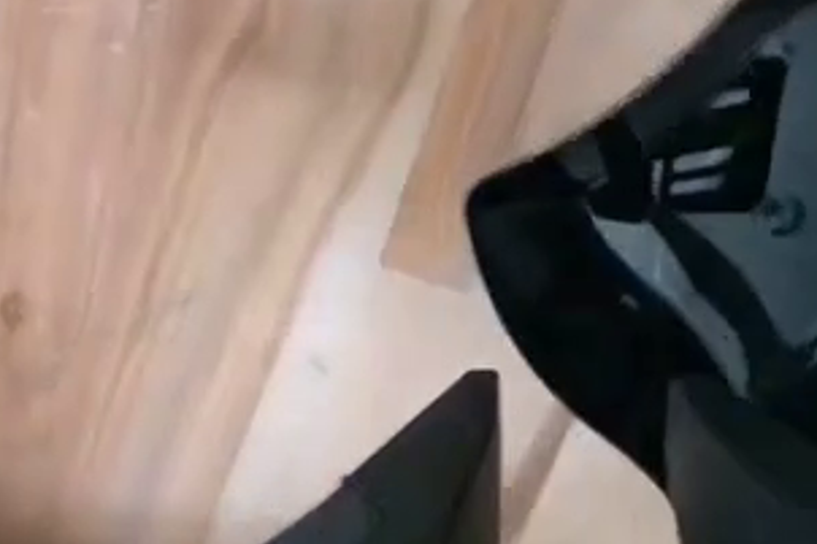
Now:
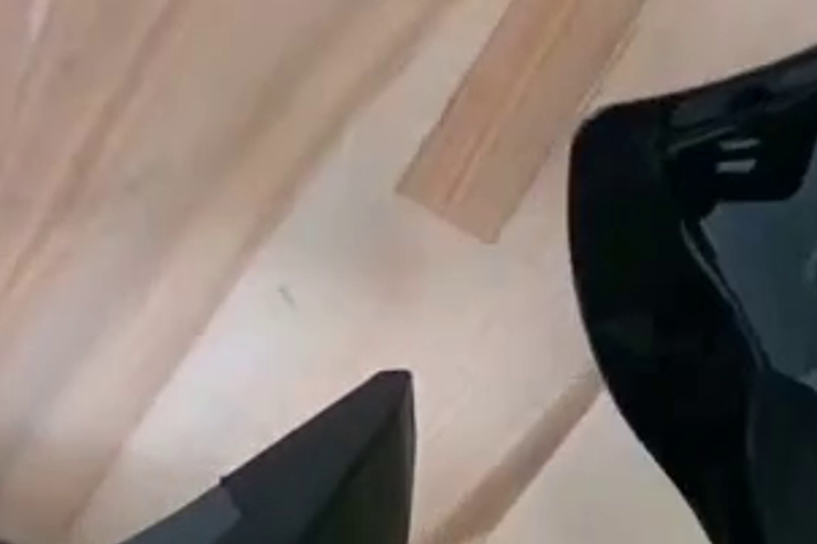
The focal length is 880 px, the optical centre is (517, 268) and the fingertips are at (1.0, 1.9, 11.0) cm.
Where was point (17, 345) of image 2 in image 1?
[125, 439]
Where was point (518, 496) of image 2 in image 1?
[534, 504]
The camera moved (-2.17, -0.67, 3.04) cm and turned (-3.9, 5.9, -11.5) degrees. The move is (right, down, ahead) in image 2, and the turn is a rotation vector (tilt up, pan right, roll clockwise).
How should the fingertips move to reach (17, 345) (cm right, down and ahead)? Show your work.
In image 1: (125, 439)
Lens distortion: small
Corrected for the turn = (125, 439) rotated by (3.9, -5.9, 11.5) degrees = (-7, 291)
Parallax in y = 291 - 345 = -54 px
Pixels from centre = 291 - 268 = 23 px
Depth = (focal length * move down - pixels from centre * move ahead) / parallax = (880 * (-0.67) - 23 * 3.04) / (-54) = (-589.6 - 69.92) / (-54) = -659.52 / (-54) = 12.2 cm
Right of the camera = (x - centre x) * depth / focal length = (17 - 517) * 12.2 / 880 = -6.9 cm
Down from the camera = (y - centre y) * depth / focal length = (345 - 268) * 12.2 / 880 = 1.1 cm
Offset = (right, down, depth) - fingertips = (-6.9, 1.1, 12.2) - (1.0, 1.9, 11.0) = (-7.9, -0.8, 1.2) cm
Between the fingers? no
